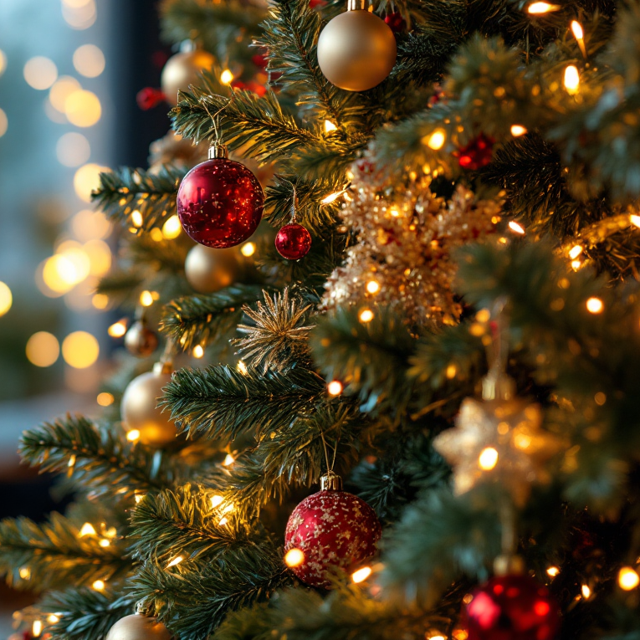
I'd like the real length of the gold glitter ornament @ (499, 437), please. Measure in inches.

Approximately 4.8in.

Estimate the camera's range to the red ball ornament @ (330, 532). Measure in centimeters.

88.6cm from the camera.

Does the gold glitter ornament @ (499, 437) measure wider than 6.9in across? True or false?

false

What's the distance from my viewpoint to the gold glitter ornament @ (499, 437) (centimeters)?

75.3cm or so.

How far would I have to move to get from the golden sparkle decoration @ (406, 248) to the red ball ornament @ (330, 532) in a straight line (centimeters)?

It comes to 22.2cm.

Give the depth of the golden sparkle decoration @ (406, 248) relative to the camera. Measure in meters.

Depth: 0.873m.

